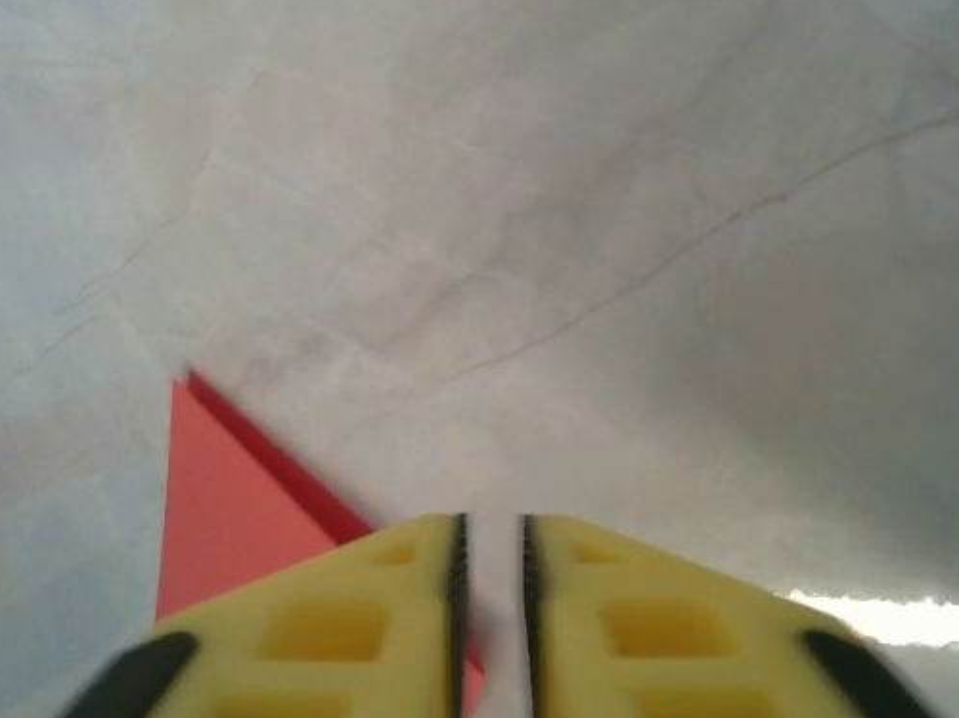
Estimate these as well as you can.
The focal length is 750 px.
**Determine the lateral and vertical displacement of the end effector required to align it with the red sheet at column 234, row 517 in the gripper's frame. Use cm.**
Move 6.1 cm left and 5.9 cm down.

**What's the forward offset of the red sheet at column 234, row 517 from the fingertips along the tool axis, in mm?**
Still 66 mm.

